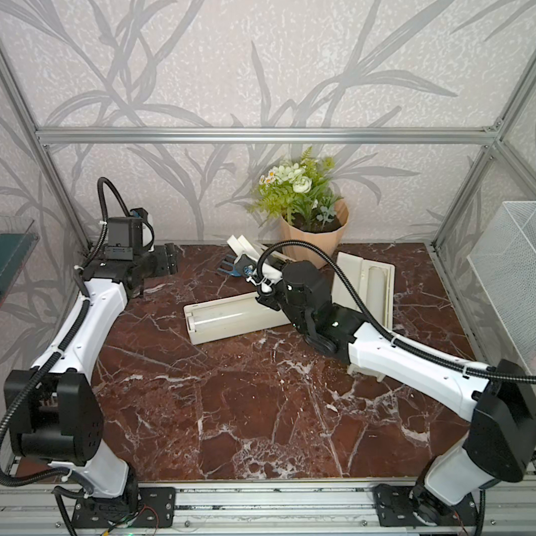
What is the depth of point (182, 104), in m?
0.919
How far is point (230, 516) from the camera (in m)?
0.744
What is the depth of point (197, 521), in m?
0.742
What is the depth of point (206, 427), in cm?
85.9
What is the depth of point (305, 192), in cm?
93.1
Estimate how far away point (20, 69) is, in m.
0.846
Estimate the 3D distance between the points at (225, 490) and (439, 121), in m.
1.026
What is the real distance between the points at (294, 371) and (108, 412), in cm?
46.3
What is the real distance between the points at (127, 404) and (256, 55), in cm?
86.4
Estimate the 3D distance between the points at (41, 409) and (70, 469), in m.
0.096
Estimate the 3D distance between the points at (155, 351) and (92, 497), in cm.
39.0
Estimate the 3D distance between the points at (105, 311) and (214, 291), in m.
0.569
